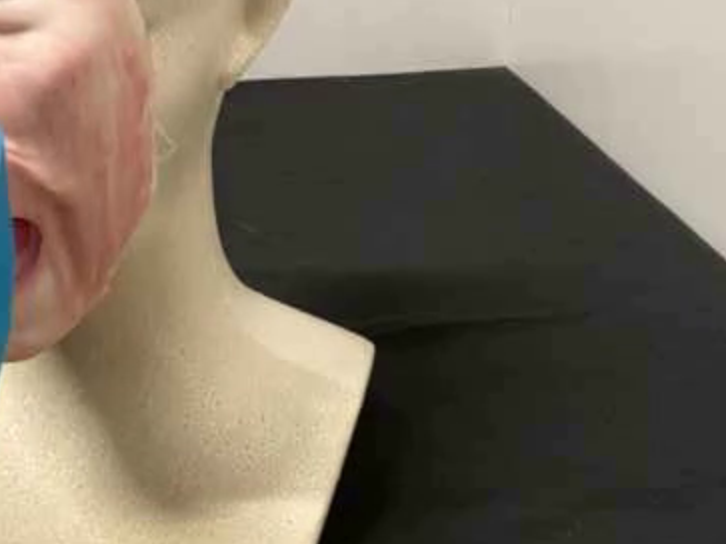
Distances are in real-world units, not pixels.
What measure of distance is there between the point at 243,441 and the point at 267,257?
0.26 m

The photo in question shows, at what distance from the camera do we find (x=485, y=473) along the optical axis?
0.41 meters

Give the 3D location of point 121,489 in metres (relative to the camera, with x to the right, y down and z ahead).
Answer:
(-0.096, 0.086, 0.333)

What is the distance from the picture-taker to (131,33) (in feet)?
0.75

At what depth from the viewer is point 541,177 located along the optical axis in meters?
0.69

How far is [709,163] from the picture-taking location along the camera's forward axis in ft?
1.94

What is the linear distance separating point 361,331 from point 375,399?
64 mm

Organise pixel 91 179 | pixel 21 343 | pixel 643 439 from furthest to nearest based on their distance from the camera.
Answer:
pixel 643 439 → pixel 21 343 → pixel 91 179

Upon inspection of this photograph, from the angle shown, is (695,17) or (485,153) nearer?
(695,17)

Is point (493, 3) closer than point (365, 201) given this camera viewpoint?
No

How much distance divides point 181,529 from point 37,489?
6.3 centimetres

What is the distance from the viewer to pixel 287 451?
341mm

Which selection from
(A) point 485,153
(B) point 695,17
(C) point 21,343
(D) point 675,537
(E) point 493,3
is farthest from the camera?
(E) point 493,3

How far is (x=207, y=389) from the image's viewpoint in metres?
0.34

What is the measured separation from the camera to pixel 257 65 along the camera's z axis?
914 millimetres

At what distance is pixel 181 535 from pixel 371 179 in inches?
16.09

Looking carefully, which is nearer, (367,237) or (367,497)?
(367,497)

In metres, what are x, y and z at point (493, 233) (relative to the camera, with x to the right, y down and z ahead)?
(0.089, -0.027, 0.610)

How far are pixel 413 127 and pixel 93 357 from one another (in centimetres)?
51.0

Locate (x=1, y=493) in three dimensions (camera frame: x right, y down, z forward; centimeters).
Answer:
(-14.9, 9.1, 34.2)

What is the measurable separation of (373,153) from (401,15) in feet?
0.76

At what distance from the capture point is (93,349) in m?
0.33

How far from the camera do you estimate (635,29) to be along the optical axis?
676 millimetres
